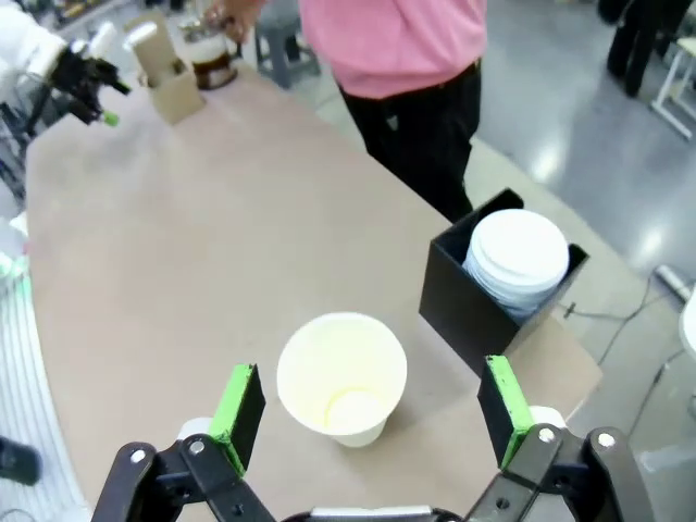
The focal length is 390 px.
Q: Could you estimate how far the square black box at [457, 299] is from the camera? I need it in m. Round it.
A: 0.36 meters.
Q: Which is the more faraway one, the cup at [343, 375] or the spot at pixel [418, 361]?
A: The spot at pixel [418, 361].
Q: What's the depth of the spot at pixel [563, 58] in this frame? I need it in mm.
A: 2398 millimeters or so.
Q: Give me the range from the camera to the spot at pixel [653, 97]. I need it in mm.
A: Roughly 2125 millimeters from the viewpoint.
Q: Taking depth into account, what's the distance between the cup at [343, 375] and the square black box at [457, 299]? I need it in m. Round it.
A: Somewhere around 0.13 meters.
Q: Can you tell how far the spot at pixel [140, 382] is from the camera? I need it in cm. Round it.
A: 43 centimeters.
